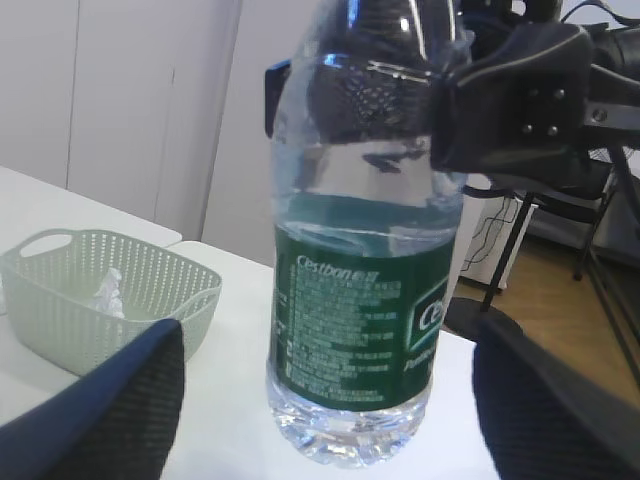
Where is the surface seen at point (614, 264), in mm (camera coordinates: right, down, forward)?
(2215, 307, 3737)

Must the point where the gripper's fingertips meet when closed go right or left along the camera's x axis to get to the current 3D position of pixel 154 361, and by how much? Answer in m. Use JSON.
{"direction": "left", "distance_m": 0.036}

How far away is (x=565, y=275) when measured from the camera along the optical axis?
3368 millimetres

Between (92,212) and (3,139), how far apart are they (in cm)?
41.2

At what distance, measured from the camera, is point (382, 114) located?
0.172m

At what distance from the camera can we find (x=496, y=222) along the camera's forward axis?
102.30 inches

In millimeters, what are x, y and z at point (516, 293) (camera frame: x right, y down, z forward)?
(1123, 399, 2829)

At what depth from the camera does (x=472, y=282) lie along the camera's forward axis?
2722mm

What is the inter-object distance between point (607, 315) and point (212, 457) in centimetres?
300.6

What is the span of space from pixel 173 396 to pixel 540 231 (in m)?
4.016

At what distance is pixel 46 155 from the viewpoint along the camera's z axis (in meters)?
1.213

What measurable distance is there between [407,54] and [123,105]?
52.41 inches

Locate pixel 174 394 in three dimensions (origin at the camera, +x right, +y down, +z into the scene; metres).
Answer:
(-0.033, 0.039, 0.112)

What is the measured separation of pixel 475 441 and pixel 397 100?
454mm

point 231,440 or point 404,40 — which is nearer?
point 404,40

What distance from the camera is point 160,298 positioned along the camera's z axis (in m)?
0.579

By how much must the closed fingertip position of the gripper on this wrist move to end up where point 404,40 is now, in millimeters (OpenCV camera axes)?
(26, -99, 51)

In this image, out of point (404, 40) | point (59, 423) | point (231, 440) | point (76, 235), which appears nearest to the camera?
point (59, 423)

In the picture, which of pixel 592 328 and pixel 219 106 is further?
pixel 592 328

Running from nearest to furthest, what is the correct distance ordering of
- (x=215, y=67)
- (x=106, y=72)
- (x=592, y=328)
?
(x=106, y=72), (x=215, y=67), (x=592, y=328)

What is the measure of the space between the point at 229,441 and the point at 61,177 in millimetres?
1060

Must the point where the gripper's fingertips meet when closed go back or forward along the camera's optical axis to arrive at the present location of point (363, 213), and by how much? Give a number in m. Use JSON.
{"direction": "forward", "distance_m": 0.059}

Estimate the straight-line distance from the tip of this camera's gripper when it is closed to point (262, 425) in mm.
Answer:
382

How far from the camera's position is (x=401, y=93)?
0.561 ft

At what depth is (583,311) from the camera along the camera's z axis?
111.75 inches

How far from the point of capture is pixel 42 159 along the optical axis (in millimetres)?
1206

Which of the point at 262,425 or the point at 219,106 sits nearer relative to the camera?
the point at 262,425
